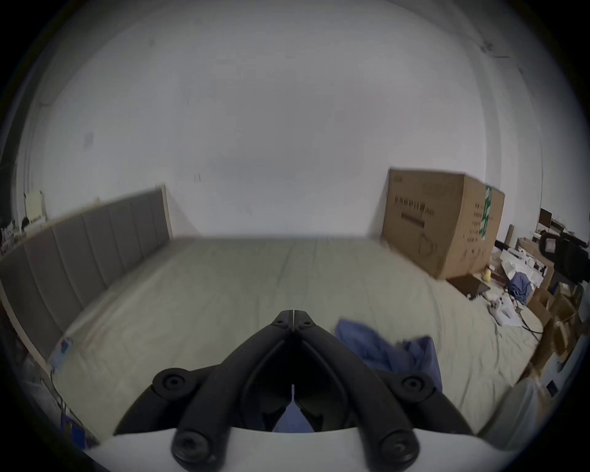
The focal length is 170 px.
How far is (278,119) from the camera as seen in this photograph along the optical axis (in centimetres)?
87.4

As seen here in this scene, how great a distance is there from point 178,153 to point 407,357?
4.638ft

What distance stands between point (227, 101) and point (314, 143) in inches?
23.78

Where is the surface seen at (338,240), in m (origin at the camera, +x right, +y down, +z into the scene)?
(0.266, 0.022, 1.063)

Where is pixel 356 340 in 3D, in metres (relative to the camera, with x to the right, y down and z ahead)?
(0.156, 0.264, 0.375)

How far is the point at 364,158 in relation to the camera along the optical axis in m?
0.983

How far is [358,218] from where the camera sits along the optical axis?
112.3 cm

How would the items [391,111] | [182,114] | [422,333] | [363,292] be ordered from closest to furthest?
[422,333]
[363,292]
[182,114]
[391,111]

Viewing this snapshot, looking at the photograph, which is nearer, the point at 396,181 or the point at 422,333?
the point at 422,333

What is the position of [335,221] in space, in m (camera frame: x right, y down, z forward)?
(0.262, -0.103, 1.117)

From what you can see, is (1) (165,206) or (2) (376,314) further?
(1) (165,206)

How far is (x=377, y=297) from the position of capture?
540 mm

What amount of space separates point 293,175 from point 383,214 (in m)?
0.673

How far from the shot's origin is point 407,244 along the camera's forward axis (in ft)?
2.836

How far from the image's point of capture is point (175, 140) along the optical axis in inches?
33.14

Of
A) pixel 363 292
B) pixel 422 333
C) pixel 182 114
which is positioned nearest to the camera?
pixel 422 333

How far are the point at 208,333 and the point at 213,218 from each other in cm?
82.4

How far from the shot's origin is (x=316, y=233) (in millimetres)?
1134

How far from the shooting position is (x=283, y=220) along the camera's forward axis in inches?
42.88

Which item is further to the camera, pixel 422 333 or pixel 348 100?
pixel 348 100

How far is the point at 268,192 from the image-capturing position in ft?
3.356

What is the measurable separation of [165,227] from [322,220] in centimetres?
105.2

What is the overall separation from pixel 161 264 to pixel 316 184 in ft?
3.167
